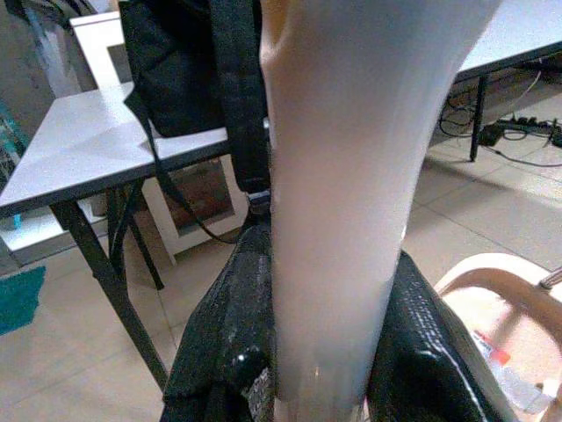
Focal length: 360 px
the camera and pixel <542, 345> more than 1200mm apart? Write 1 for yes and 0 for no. 0
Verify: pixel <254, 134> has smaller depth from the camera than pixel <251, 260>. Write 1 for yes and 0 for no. 0
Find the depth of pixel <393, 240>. About 58mm
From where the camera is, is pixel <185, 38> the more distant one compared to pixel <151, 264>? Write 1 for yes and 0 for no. 0
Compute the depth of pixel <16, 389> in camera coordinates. About 923mm
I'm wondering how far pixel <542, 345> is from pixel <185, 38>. About 639mm
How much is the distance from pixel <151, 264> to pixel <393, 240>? About 1190mm
